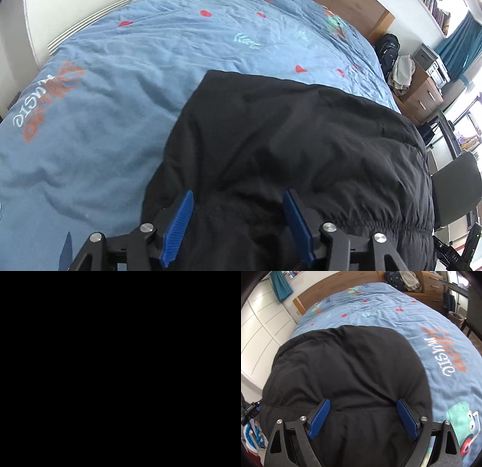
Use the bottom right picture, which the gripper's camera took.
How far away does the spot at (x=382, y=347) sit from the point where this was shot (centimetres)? 13.0cm
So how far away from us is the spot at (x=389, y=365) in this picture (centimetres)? 11.8cm
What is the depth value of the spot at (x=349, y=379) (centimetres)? 11.4cm
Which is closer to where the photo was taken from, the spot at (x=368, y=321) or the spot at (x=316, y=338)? The spot at (x=316, y=338)
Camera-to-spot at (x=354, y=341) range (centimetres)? 13.9cm
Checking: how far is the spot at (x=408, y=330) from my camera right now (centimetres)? 27.7cm
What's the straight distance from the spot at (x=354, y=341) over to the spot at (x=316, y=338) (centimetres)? 7.7cm
